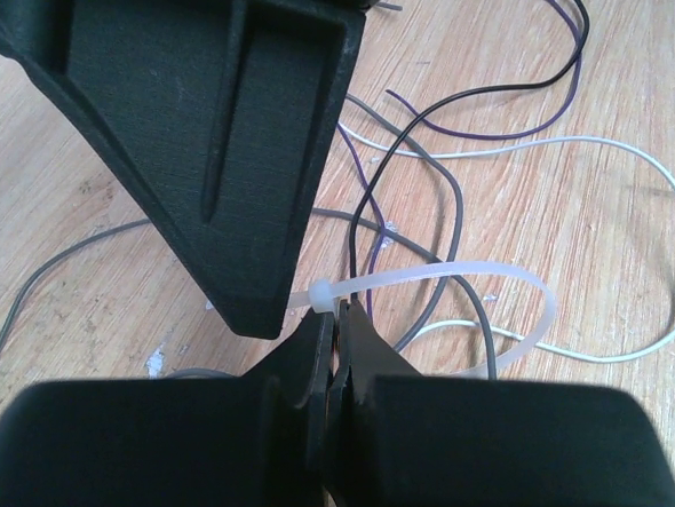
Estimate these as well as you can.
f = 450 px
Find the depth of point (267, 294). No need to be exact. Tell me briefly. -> Roughly 11 cm from the viewpoint.
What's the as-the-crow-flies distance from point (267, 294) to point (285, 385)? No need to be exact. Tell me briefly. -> roughly 4 cm
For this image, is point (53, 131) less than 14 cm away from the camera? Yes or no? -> No.
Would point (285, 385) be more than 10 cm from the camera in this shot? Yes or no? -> No.
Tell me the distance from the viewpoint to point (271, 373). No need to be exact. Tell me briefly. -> Maybe 8 cm.
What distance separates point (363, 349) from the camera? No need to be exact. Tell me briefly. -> 10 cm from the camera.
